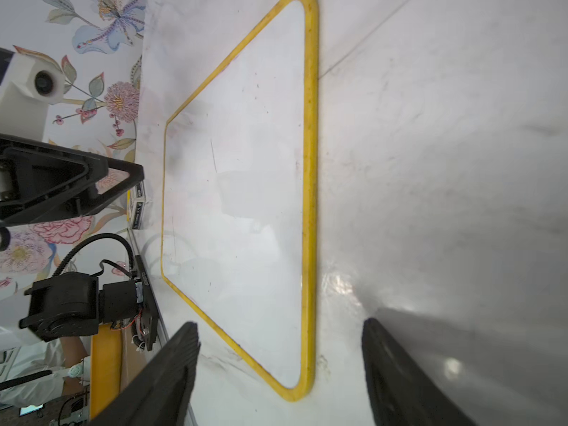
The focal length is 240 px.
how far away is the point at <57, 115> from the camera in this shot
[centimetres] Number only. 54
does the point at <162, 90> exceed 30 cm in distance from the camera Yes.
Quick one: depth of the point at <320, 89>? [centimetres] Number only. 12
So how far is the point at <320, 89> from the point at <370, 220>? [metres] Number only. 0.07
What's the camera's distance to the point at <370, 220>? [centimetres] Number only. 10
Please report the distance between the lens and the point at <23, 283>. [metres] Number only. 0.58
